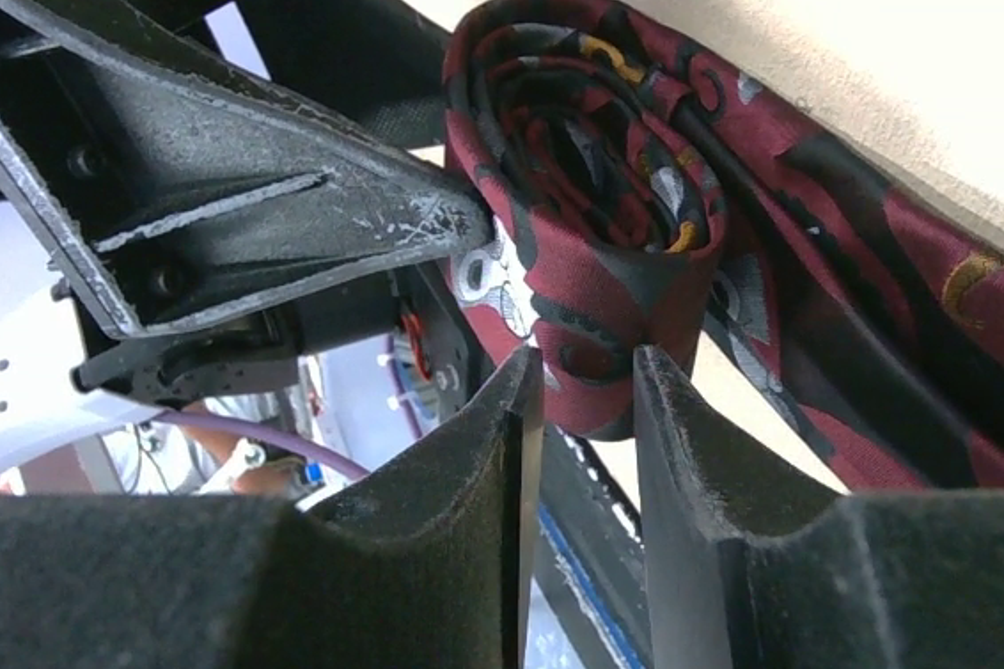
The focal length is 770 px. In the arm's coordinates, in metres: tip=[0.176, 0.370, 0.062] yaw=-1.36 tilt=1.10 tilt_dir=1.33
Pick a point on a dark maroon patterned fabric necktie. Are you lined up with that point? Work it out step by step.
Dark maroon patterned fabric necktie: pixel (694, 215)
Where the gripper would land, going straight down: (588, 359)
Offset right in the image ≈ -0.003 m
Offset up in the image ≈ 0.023 m
Image right, in the arm's axes = (cos(yaw), sin(yaw)) = (cos(-1.36), sin(-1.36)) = (0.209, -0.978)
Image up, in the arm's axes = (-sin(yaw), cos(yaw)) = (0.978, 0.209)
Move = offset right · image right + offset up · image up = -0.003 · (0.209, -0.978) + 0.023 · (0.978, 0.209) = (0.022, 0.008) m
Target = tip + move = (0.176, 0.370) + (0.022, 0.008) = (0.198, 0.378) m
Distance to move = √(0.022² + 0.008²) = 0.023 m
Lined up (within 0.02 m)? 0.023 ≥ 0.02, so no
